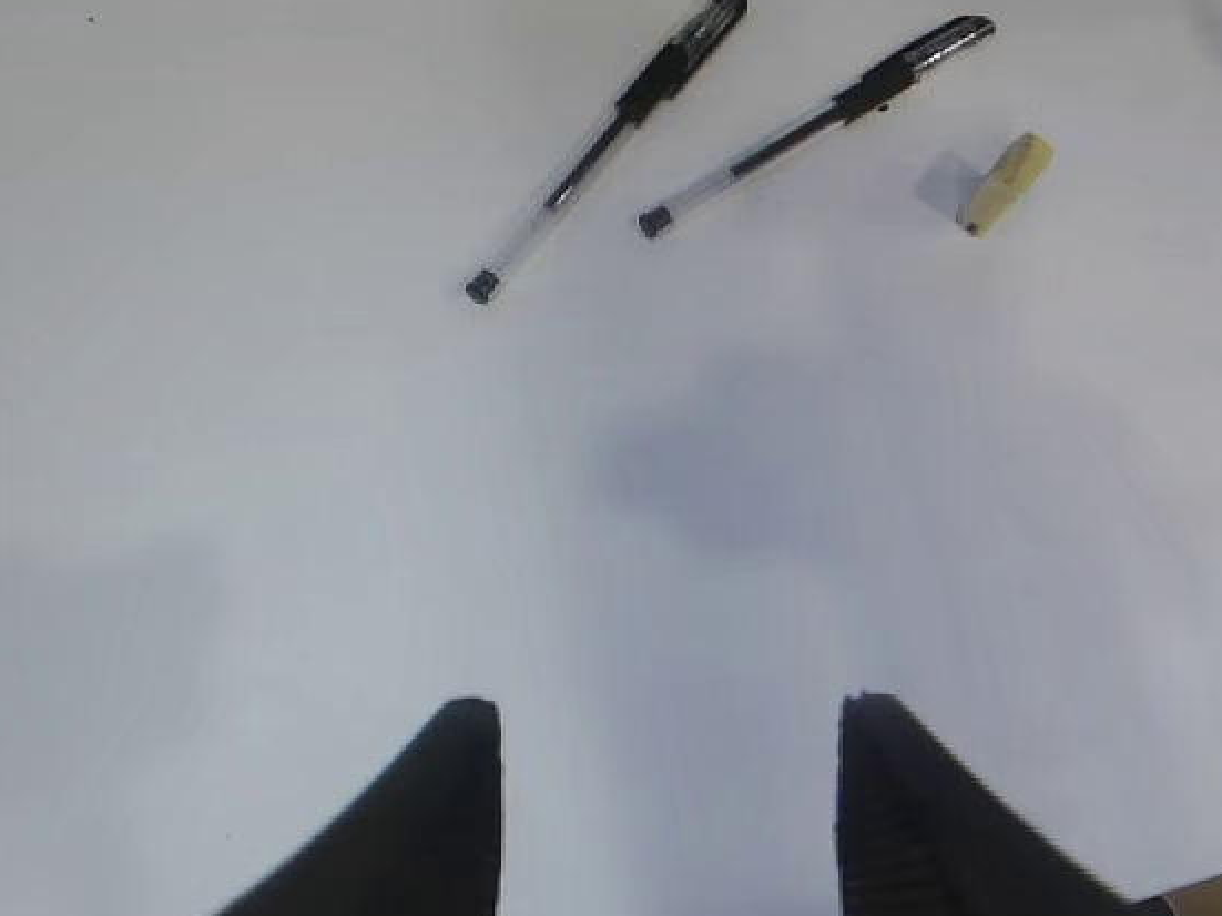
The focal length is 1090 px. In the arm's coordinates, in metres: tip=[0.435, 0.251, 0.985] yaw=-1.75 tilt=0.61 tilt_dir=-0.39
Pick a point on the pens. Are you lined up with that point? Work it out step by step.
Pens: pixel (611, 147)
Going straight down, the gripper lands at: (556, 746)
Error right in the picture ≈ 0.012 m
Error up in the picture ≈ 0.197 m
Picture right, in the arm's axes = (cos(yaw), sin(yaw)) = (cos(-1.75), sin(-1.75)) = (-0.178, -0.984)
Picture up, in the arm's axes = (-sin(yaw), cos(yaw)) = (0.984, -0.178)
Move = error right * picture right + error up * picture up = 0.012 * (-0.178, -0.984) + 0.197 * (0.984, -0.178) = (0.192, -0.047) m
Target = tip + move = (0.435, 0.251) + (0.192, -0.047) = (0.627, 0.204) m
Length of the move = sqrt(0.192^2 + (-0.047)^2) = 0.198 m
Lined up (within 0.02 m)? 0.198 >= 0.02, so no
